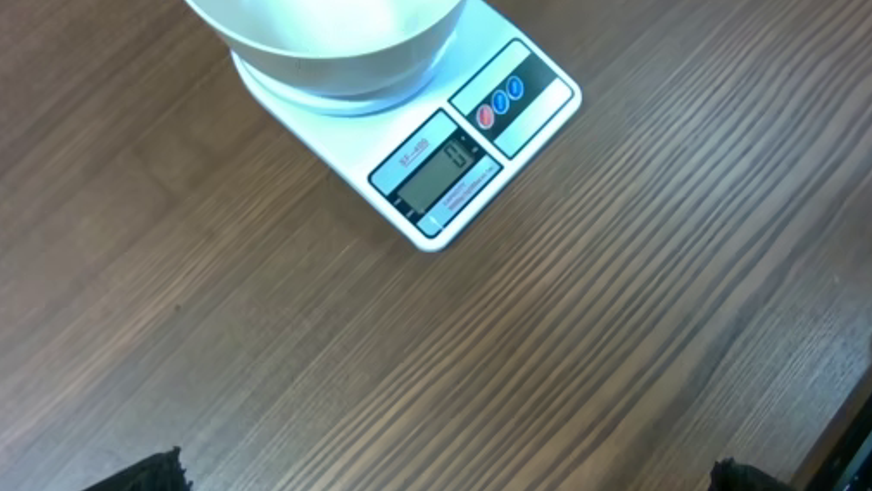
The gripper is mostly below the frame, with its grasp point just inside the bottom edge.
> By how much should the gripper move forward to bring its tips level with the scale near (446,153)?
a. 278 mm b. 901 mm c. 154 mm d. 500 mm
a
> My fingers vs the scale near (446,153): how far apart, left to right, in mm?
9 mm to the left.
